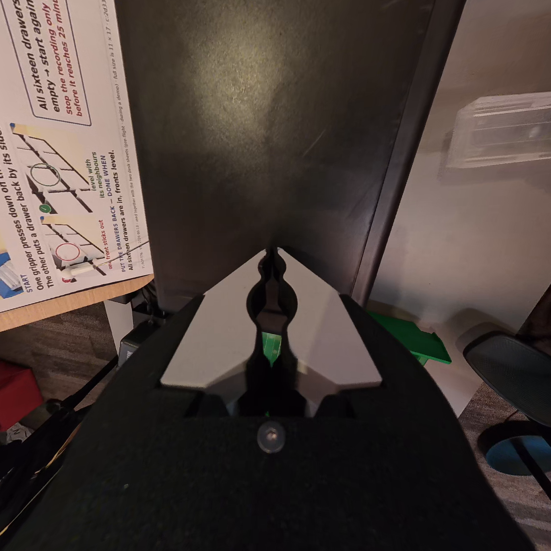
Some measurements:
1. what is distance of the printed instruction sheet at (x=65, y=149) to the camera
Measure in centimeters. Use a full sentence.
The range from the camera to the printed instruction sheet at (x=65, y=149) is 18.3 cm.
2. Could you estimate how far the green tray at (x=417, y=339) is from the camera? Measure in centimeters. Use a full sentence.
The green tray at (x=417, y=339) lies at roughly 33.9 cm from the camera.
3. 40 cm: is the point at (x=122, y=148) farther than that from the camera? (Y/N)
N
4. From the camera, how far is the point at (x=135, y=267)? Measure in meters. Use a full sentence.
The depth of the point at (x=135, y=267) is 0.256 m.
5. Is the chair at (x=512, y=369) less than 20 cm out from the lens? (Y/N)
N
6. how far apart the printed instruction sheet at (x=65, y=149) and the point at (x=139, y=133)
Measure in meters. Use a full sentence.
The distance separating the printed instruction sheet at (x=65, y=149) and the point at (x=139, y=133) is roughly 0.098 m.
